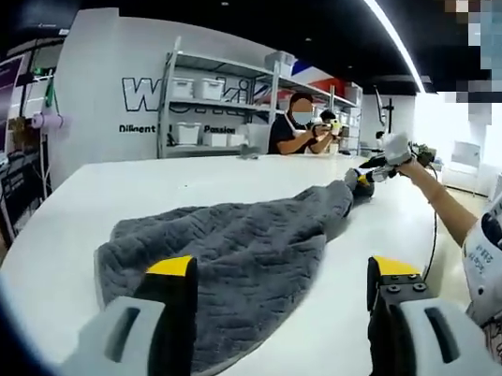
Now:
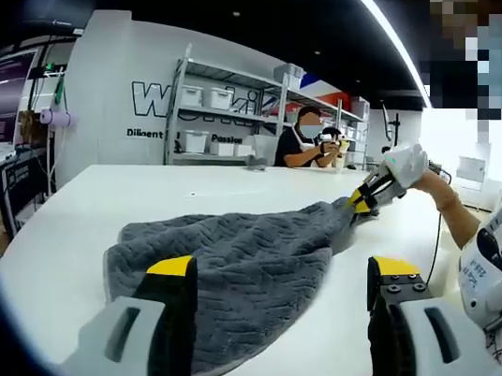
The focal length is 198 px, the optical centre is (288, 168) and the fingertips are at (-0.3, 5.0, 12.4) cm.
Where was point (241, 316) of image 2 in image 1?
[234, 311]
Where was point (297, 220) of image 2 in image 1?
[290, 207]
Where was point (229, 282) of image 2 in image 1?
[222, 275]
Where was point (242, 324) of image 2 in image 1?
[235, 319]
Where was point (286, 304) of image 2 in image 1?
[280, 296]
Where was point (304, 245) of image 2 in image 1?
[299, 233]
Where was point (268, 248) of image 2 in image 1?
[261, 237]
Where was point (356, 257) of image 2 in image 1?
[351, 243]
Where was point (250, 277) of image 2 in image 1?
[243, 269]
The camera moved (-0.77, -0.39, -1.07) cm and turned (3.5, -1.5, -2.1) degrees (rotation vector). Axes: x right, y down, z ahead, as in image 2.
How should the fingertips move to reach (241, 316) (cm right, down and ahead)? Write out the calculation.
Same point in image 1: (234, 311)
Lens distortion: too large to triangulate
Depth ≈ 15.4 cm
Right of the camera ≈ -4.8 cm
Down from the camera ≈ 14.9 cm
From the fingertips = (right, down, depth) - fingertips = (-4.8, 14.9, 15.4) - (-0.3, 5.0, 12.4) = (-4.5, 9.9, 3.0) cm
Between the fingers? no
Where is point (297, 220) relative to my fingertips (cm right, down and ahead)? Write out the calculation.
Same point in image 1: (290, 207)
Lens distortion: small
Without the rotation = (290, 207) rotated by (-3.5, 1.5, 2.1) degrees = (294, 220)
Parallax in x = 294 - 297 = -3 px, too small to triangulate
Depth ≈ 38.6 cm
Right of the camera = (x - centre x) × depth / focal length = (297 - 288) × 38.6 / 198 = 1.8 cm
Down from the camera = (y - centre y) × depth / focal length = (220 - 168) × 38.6 / 198 = 10.1 cm
From the fingertips = (right, down, depth) - fingertips = (1.8, 10.1, 38.6) - (-0.3, 5.0, 12.4) = (2.1, 5.1, 26.2) cm
Between the fingers? no
